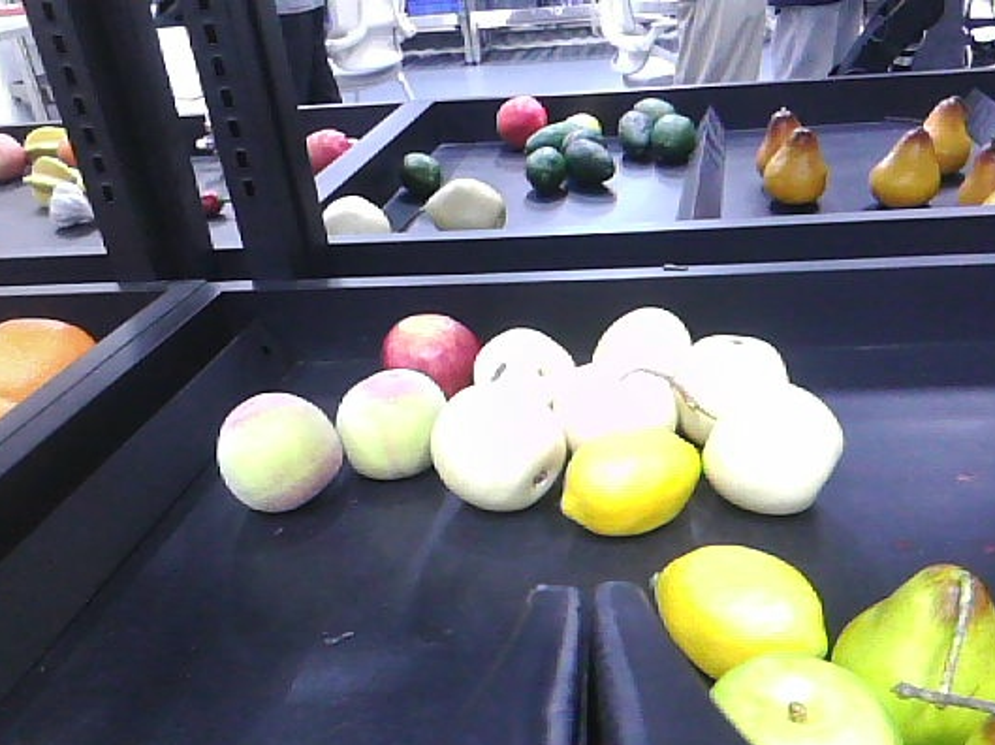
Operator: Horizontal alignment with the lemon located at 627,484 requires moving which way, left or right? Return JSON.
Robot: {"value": "right"}
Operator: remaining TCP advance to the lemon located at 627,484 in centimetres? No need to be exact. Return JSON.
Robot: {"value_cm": 40}
